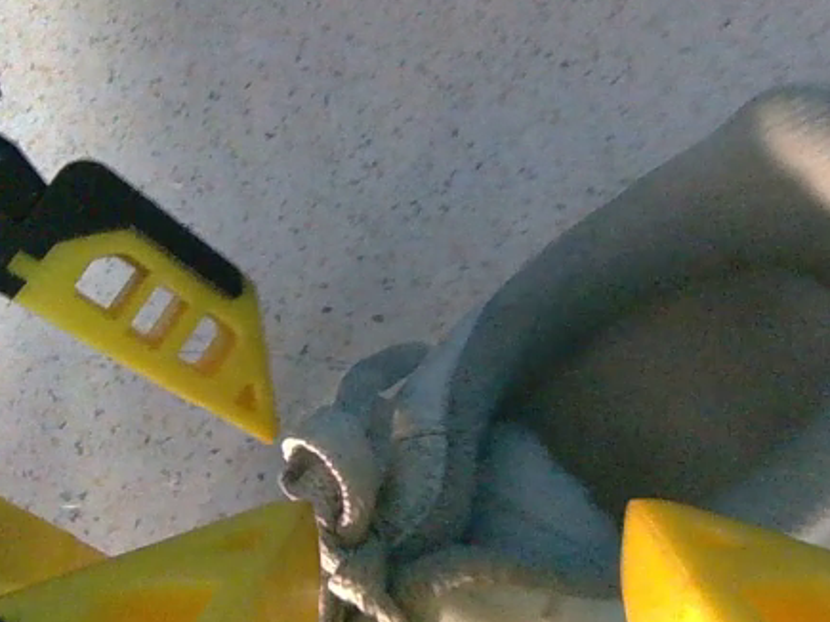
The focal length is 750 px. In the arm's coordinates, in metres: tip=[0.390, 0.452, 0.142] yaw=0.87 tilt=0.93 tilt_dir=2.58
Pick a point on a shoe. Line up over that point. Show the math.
Shoe: at (743, 344)
Where the gripper would land: (489, 549)
Error right in the picture: about 0.059 m
Error up in the picture: about 0.062 m
Picture right, in the arm's axes = (cos(yaw), sin(yaw)) = (cos(0.87), sin(0.87)) = (0.645, 0.764)
Picture up, in the arm's axes = (-sin(yaw), cos(yaw)) = (-0.764, 0.645)
Move = error right * picture right + error up * picture up = 0.059 * (0.645, 0.764) + 0.062 * (-0.764, 0.645) = (-0.009, 0.085) m
Target = tip + move = (0.390, 0.452) + (-0.009, 0.085) = (0.381, 0.537) m
Distance to move = sqrt((-0.009)^2 + 0.085^2) = 0.085 m
Lined up already (within 0.02 m)? 0.085 >= 0.02, so no
